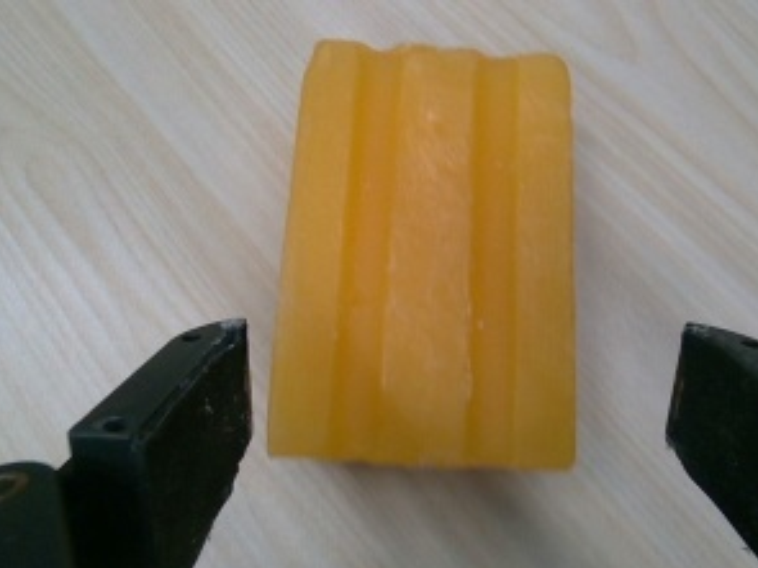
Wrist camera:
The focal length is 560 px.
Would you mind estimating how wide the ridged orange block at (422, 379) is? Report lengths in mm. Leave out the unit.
68
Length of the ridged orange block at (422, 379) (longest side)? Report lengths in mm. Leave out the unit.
103
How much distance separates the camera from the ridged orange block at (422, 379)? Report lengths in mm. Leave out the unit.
127
